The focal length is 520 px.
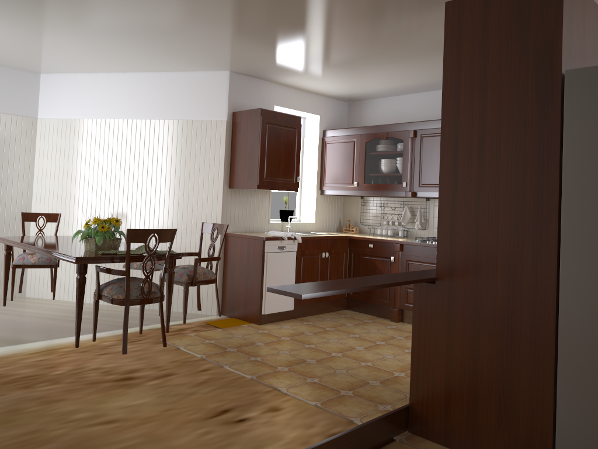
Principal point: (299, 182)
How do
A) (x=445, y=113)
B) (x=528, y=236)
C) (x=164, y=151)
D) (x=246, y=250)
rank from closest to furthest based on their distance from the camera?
(x=528, y=236), (x=445, y=113), (x=246, y=250), (x=164, y=151)

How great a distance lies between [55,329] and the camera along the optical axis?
4322 millimetres

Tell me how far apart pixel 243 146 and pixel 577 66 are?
3.30 metres

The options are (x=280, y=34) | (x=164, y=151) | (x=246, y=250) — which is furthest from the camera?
(x=164, y=151)

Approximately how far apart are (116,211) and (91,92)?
52.1 inches

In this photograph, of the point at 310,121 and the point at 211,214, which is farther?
the point at 310,121

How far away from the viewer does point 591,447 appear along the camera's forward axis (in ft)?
6.70

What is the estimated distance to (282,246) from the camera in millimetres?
4945

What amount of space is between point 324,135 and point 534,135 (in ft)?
13.2

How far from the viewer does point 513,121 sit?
7.67 feet

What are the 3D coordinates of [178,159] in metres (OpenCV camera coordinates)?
(-1.24, -0.24, 5.29)

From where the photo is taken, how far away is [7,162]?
5482mm

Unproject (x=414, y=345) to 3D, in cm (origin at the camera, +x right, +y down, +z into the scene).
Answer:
(59, 83, 263)

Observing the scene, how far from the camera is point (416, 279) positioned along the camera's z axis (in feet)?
8.10

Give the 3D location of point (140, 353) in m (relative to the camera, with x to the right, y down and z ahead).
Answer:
(-1.16, 1.24, 3.77)

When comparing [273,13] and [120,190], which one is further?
[120,190]

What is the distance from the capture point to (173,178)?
5.29 metres

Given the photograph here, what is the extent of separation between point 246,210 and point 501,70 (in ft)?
11.3

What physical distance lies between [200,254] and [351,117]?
2995mm

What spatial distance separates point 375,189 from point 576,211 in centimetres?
348

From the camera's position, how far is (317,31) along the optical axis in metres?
3.91

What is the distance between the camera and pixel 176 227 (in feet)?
17.3

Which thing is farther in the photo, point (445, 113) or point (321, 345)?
point (321, 345)
